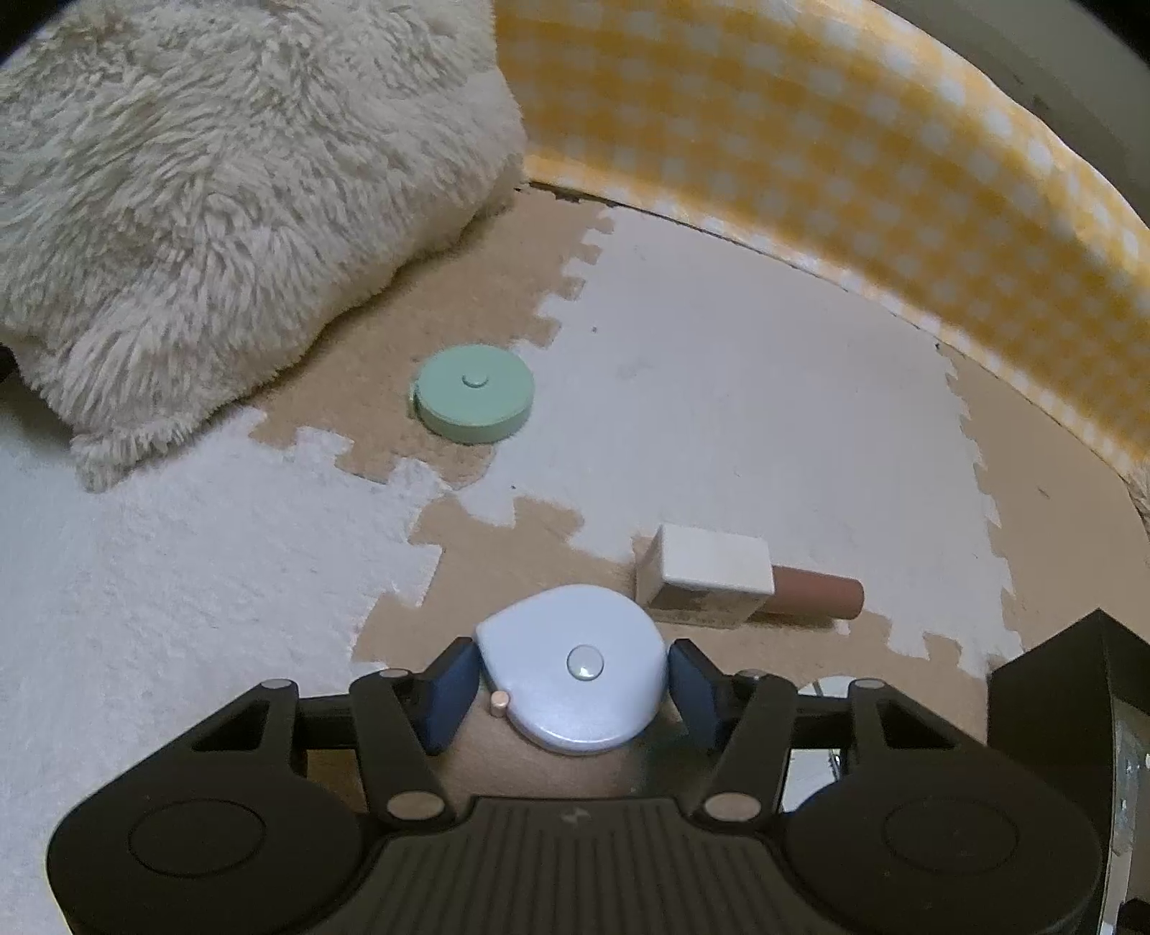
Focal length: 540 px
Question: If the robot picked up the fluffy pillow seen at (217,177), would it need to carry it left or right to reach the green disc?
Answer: right

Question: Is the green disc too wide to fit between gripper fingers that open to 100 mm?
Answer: nope

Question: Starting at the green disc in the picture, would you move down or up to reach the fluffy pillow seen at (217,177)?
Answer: up

